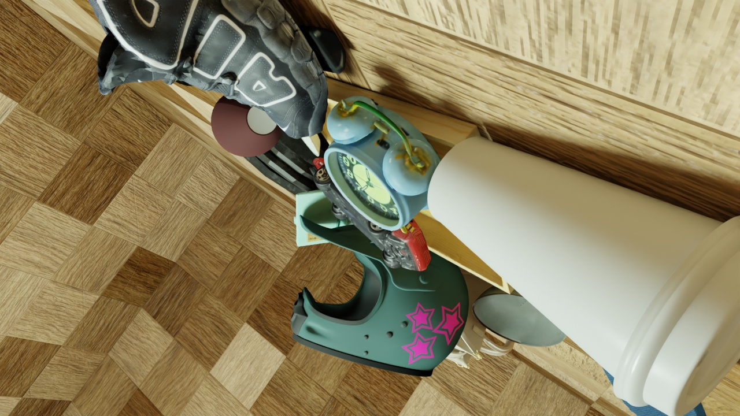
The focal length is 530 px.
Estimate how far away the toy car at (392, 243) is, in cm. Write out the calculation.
Endpoints: (313, 160), (426, 268)
Real span: about 18.9 cm
Span in pixels = sqrt((426 - 313)^2 + (268 - 160)^2) = 156 px
Depth = focal length * real span / span in pixels = 530 * 18.9 / 156 = 64.2 cm
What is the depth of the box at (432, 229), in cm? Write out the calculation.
Endpoints: (356, 86), (507, 292)
Real span: about 29.1 cm
Span in pixels = sqrt((507 - 356)^2 + (292 - 86)^2) = 255 px
Depth = focal length * real span / span in pixels = 530 * 29.1 / 255 = 60.5 cm
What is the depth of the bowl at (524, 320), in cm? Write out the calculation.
Endpoints: (486, 290), (555, 344)
Real span: about 14.1 cm
Span in pixels = sqrt((555 - 486)^2 + (344 - 290)^2) = 88 px
Depth = focal length * real span / span in pixels = 530 * 14.1 / 88 = 84.9 cm
